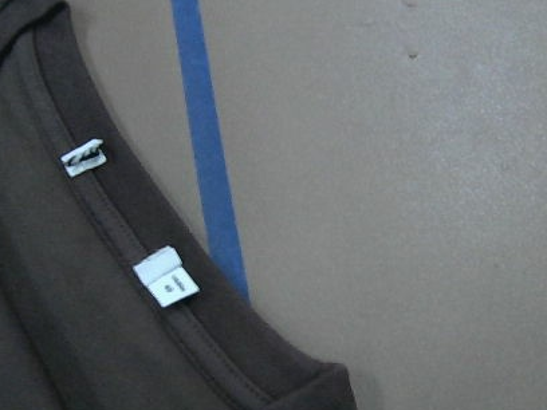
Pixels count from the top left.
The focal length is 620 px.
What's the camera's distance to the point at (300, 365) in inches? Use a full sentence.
The camera depth at the point at (300, 365) is 6.9 inches.
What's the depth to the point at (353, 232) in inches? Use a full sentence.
Looking through the camera, the point at (353, 232) is about 7.5 inches away.
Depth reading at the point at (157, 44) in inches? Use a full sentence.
The point at (157, 44) sits 9.1 inches from the camera.
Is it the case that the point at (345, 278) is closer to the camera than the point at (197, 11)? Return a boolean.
true
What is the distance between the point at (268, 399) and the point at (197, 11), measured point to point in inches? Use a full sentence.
The 3D distance between the point at (268, 399) and the point at (197, 11) comes to 5.6 inches.
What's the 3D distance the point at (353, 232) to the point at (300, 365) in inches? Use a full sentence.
The actual distance between the point at (353, 232) and the point at (300, 365) is close to 1.7 inches.
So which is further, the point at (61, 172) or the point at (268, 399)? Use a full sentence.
Looking at the point at (61, 172) and the point at (268, 399), the one further back is the point at (61, 172).
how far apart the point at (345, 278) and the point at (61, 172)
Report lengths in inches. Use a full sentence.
The vector from the point at (345, 278) to the point at (61, 172) has a length of 4.0 inches.
